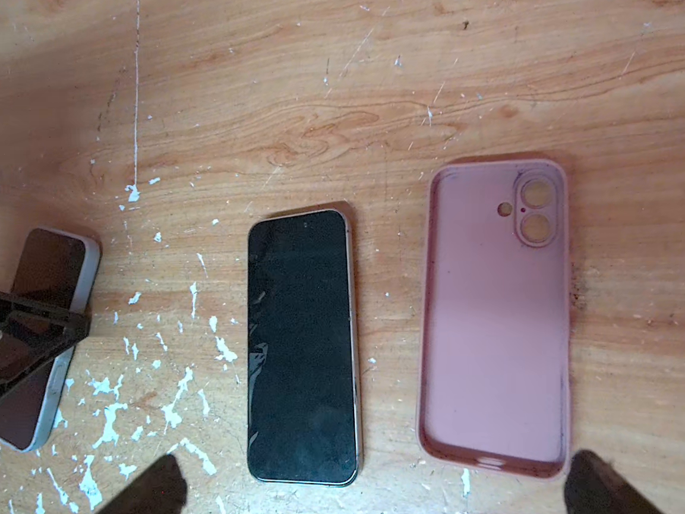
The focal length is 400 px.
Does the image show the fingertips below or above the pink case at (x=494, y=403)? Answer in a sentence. The fingertips appear below the pink case at (x=494, y=403) in the image.
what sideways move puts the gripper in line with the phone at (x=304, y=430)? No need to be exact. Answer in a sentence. Seen from the wrist camera, the phone at (x=304, y=430) is offset from the fingertips by 39 millimetres left.
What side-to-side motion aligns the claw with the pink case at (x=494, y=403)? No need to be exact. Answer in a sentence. The lateral move that lines the hand up with the pink case is 63 millimetres right.
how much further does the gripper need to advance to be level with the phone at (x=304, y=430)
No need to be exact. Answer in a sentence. Depth-wise, along the approach, the phone at (x=304, y=430) lies in front of the fingers by 98 millimetres.
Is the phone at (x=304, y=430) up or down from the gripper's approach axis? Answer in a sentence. To aim directly at the phone at (x=304, y=430), the end effector must shift, in its own frame, down.
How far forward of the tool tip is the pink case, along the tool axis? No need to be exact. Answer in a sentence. The approach-axis offset between the TCP and the pink case is 87 millimetres.
